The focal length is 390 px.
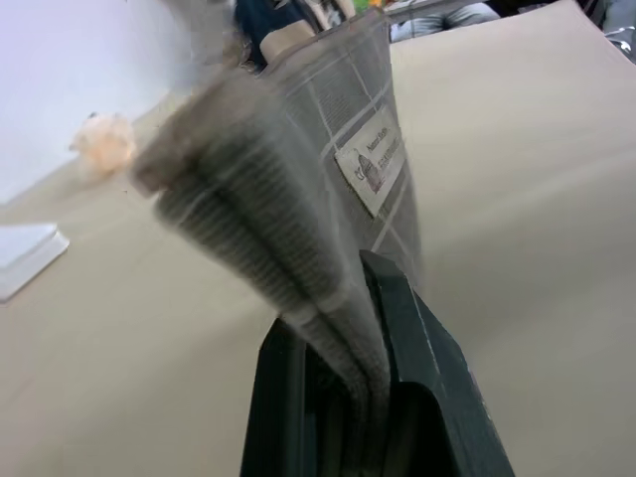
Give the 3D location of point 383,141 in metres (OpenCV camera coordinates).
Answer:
(0.023, -0.034, 0.137)

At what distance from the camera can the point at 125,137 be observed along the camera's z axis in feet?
1.904

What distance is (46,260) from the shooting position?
399 mm

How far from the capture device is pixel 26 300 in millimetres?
360

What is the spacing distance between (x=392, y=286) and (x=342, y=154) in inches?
2.00

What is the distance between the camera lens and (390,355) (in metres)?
0.061

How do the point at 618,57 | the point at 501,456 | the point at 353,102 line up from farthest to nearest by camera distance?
the point at 618,57 > the point at 353,102 > the point at 501,456

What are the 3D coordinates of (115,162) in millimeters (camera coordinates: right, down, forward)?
(-296, -114, 572)

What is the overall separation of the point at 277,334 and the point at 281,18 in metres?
0.946

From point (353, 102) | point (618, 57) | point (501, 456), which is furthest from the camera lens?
point (618, 57)

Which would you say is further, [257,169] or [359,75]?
[359,75]

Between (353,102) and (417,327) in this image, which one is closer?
(417,327)

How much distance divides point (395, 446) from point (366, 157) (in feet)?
0.279

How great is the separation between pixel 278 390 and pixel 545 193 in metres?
0.250

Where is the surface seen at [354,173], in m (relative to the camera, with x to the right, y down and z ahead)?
(0.011, -0.019, 0.115)

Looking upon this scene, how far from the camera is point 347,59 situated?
12.2 centimetres

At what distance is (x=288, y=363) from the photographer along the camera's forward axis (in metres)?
0.061

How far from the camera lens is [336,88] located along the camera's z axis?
0.365 feet

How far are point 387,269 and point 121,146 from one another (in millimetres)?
599

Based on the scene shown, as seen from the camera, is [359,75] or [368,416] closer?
[368,416]

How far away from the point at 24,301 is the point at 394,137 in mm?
382

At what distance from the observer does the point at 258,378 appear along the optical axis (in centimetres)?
6.1

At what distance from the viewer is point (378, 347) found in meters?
0.060
